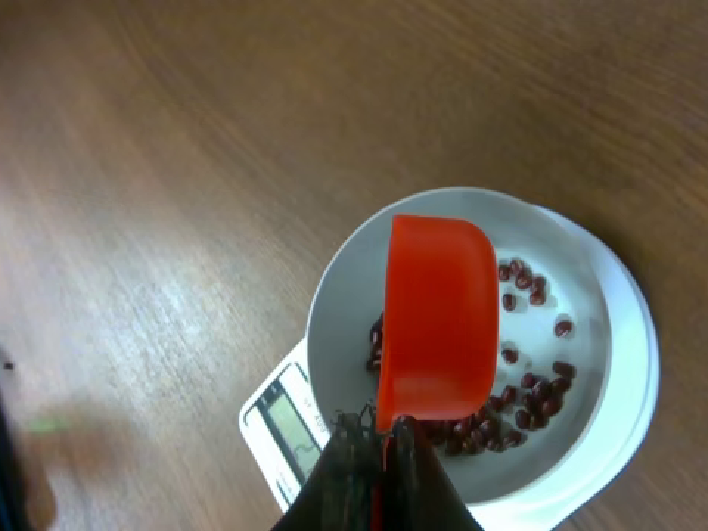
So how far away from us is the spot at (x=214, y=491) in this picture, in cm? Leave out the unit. 31.7
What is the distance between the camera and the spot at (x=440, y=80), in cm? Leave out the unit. 31.1
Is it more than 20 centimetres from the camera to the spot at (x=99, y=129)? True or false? true
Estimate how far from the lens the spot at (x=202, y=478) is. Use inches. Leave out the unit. 12.8
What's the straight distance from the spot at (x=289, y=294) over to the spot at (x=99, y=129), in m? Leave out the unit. 0.310
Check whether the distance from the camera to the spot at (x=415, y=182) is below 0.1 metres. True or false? false
